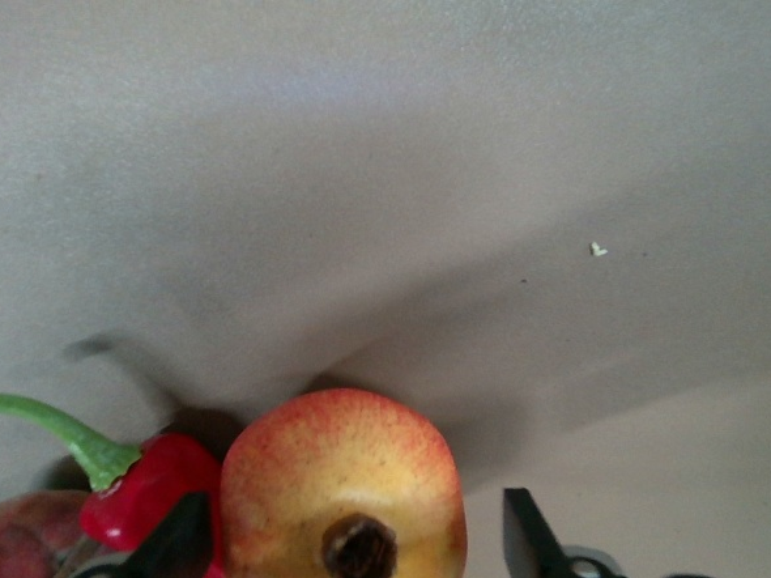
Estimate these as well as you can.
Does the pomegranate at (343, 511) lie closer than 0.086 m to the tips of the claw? yep
